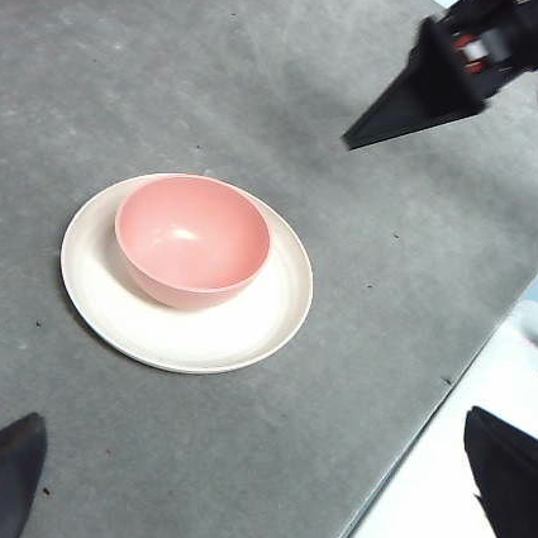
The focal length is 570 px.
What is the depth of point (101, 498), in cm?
36.0
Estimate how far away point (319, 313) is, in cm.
49.5
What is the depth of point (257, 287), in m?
0.49
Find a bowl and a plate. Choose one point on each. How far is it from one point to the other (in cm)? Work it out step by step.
Bowl: at (191, 237), depth ≈ 49.9 cm
Plate: at (224, 344), depth ≈ 44.4 cm
Offset in the image plane ≈ 9.4 cm
Depth offset = 49.9 - 44.4 = 5.5 cm
Distance = √(offset in the image plane² + depth offset²) = √(9.4² + 5.5²) = 10.9 cm
